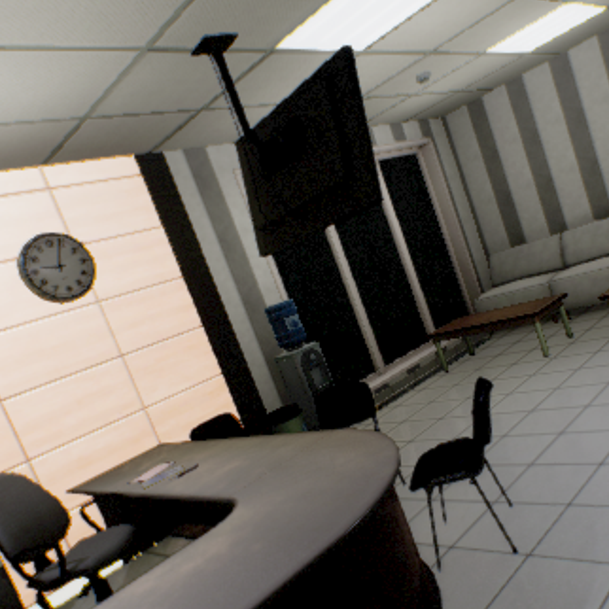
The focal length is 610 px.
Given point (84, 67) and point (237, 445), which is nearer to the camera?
point (84, 67)

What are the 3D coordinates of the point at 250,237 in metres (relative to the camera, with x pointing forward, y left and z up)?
(6.63, 0.53, 0.67)

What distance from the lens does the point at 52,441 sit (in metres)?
5.00

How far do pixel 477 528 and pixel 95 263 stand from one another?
3.85 meters

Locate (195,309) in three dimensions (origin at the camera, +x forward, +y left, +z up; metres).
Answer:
(6.04, 1.01, -0.08)

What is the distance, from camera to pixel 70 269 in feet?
17.5

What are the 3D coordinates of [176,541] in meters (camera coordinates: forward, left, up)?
(5.12, 1.06, -2.03)

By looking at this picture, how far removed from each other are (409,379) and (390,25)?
4.29m

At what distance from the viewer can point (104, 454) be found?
5.22m

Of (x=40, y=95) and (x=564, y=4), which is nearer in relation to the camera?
(x=40, y=95)

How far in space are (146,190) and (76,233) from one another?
83cm

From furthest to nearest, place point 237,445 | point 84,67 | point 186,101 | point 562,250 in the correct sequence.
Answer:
point 562,250 → point 186,101 → point 237,445 → point 84,67

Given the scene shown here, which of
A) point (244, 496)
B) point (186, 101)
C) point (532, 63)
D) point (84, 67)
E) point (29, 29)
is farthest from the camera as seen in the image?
point (532, 63)

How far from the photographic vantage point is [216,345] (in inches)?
238

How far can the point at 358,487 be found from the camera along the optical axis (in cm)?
254

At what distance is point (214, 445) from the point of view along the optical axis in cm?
452

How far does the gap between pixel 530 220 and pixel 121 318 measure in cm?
596

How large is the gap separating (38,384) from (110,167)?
2.06m

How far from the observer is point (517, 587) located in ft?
8.70

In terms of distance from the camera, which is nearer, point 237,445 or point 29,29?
point 29,29

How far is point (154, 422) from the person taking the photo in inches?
218

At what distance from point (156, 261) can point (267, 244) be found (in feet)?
5.75

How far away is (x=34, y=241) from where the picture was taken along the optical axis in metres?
5.19
